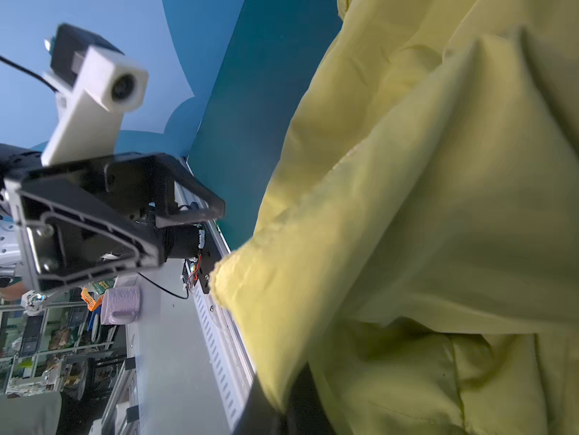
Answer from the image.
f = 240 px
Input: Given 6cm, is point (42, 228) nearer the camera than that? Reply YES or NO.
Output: NO
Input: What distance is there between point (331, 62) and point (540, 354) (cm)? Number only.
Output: 23.4
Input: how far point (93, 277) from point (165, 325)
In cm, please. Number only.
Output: 50.8
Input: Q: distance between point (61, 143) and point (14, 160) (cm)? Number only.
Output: 4.4
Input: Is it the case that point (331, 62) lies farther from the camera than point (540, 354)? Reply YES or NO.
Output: YES
